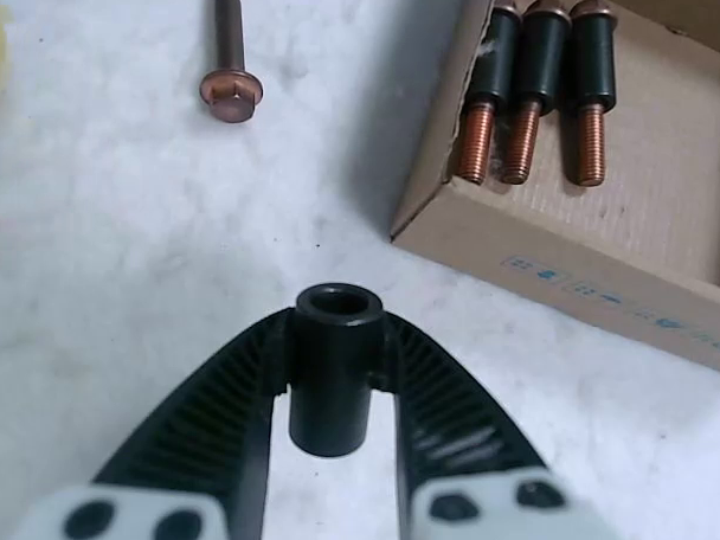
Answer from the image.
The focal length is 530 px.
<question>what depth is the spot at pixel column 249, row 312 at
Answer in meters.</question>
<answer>Roughly 0.172 m.</answer>
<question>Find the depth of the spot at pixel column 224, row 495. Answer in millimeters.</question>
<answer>Looks like 79 mm.</answer>
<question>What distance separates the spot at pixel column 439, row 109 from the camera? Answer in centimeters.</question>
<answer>18.8 cm, roughly.</answer>
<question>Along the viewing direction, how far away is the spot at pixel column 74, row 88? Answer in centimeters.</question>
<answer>Approximately 18.6 cm.</answer>
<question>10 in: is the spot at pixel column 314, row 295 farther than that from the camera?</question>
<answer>no</answer>
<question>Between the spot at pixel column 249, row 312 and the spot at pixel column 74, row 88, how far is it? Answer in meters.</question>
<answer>I get 0.099 m.</answer>
